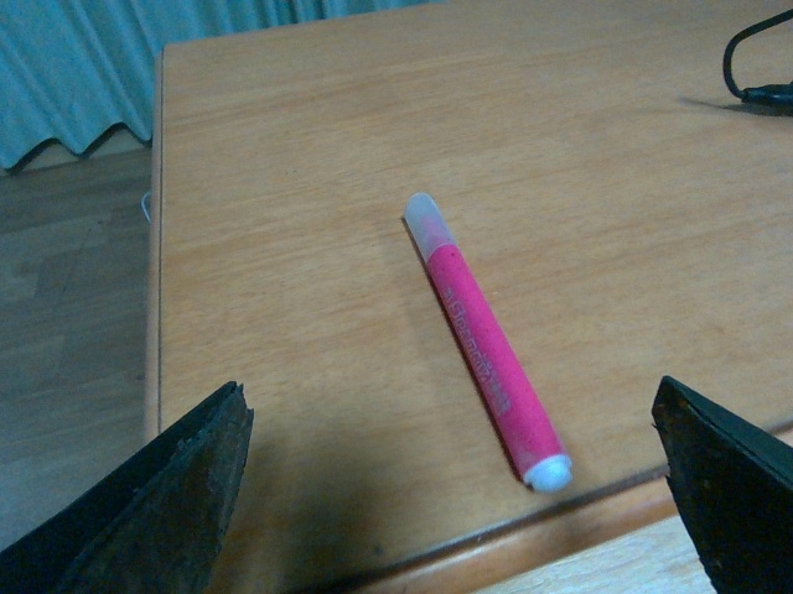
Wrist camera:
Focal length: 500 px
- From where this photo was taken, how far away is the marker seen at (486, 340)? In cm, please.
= 16.5
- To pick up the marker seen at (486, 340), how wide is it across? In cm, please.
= 1.5
